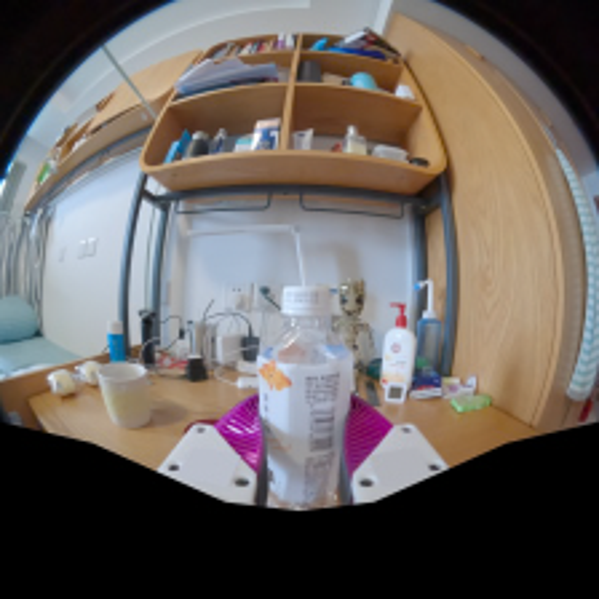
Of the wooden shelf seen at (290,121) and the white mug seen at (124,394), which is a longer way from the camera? the wooden shelf
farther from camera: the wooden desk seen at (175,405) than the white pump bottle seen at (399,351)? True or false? false
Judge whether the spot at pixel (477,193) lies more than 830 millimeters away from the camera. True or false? false
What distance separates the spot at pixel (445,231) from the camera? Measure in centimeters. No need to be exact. about 48 centimeters
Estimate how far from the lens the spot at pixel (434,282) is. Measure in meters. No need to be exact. about 0.59 meters
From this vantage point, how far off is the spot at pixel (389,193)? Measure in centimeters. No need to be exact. about 56 centimeters
